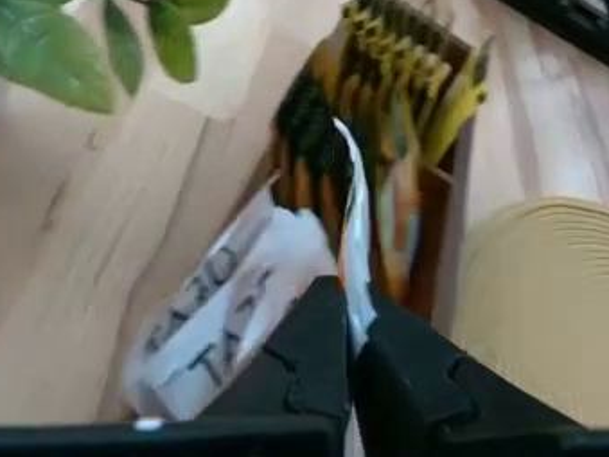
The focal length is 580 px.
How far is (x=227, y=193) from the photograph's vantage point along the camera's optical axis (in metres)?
0.242

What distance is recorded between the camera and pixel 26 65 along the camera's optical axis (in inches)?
4.06

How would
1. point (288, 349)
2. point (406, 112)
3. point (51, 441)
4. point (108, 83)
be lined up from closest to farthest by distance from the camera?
point (51, 441), point (288, 349), point (108, 83), point (406, 112)

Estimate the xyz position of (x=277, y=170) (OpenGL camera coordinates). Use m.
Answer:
(-0.008, 0.017, -0.170)

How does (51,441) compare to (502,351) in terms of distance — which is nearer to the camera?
(51,441)

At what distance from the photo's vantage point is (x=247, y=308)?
0.134 metres

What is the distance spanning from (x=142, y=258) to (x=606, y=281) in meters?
0.265

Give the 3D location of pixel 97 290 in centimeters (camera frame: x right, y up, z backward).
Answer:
(-6.8, -2.0, -19.2)

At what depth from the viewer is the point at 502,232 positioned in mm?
314

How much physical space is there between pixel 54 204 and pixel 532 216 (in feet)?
0.845

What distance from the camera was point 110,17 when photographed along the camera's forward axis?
14.1cm

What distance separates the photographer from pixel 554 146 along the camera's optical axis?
1.337 ft

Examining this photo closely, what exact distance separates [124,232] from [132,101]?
0.068 meters

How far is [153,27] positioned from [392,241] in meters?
0.097

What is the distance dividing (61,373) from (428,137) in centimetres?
15.9

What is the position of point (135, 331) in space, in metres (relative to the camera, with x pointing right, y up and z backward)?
(-0.055, -0.033, -0.190)

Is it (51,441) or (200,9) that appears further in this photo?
(200,9)

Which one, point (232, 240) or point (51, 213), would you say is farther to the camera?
point (51, 213)

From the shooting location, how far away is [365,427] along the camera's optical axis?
0.090 metres

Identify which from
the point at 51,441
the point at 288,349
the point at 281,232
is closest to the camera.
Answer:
the point at 51,441

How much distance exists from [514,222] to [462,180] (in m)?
0.103

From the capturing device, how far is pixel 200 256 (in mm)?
218

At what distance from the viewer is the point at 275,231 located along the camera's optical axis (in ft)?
0.485
